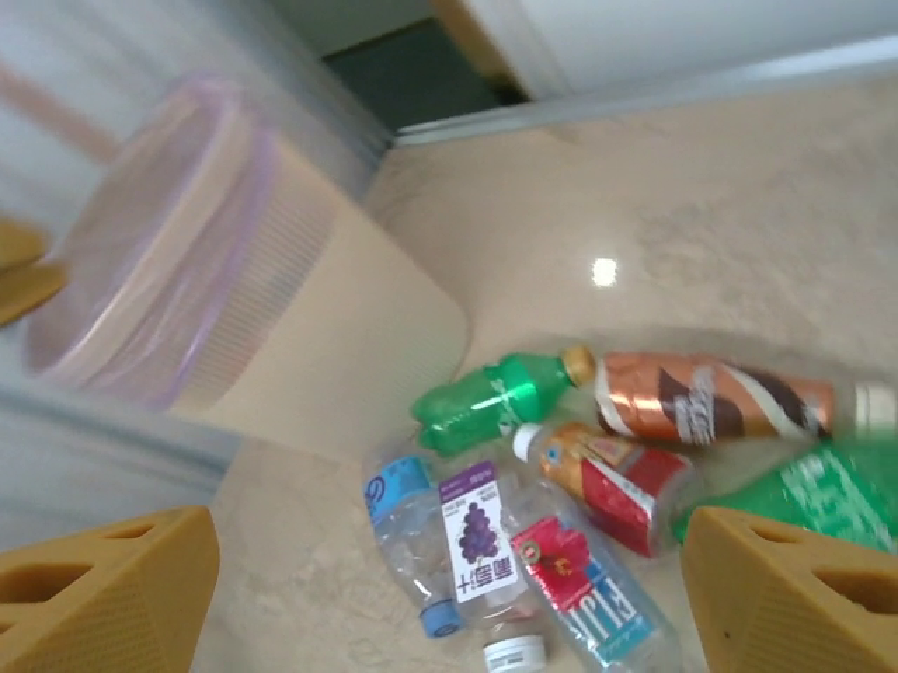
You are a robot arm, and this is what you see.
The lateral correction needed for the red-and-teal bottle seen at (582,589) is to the right.
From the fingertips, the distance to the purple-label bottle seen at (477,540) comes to 33.5 centimeters.
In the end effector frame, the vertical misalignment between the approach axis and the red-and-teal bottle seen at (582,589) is 20.5 centimeters down.
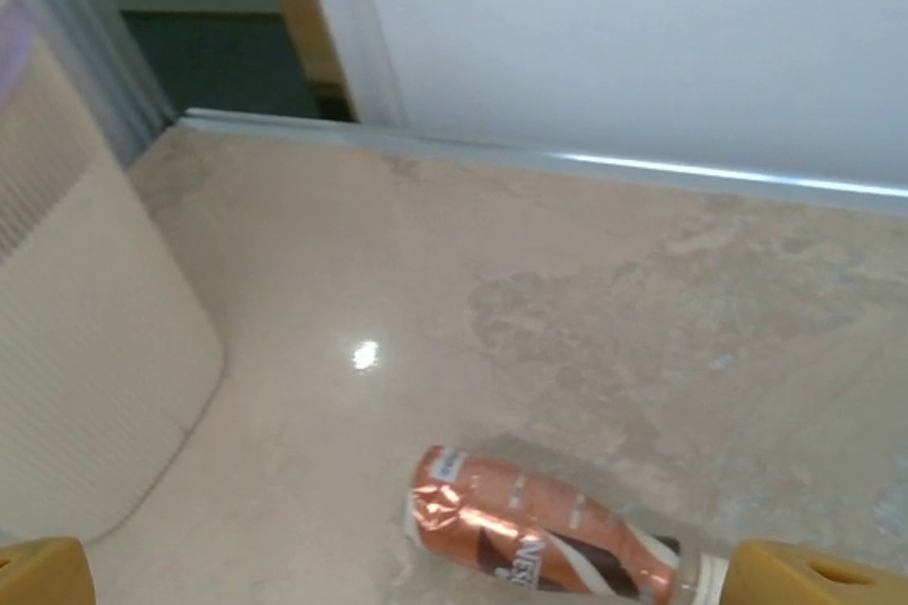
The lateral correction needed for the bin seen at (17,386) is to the left.
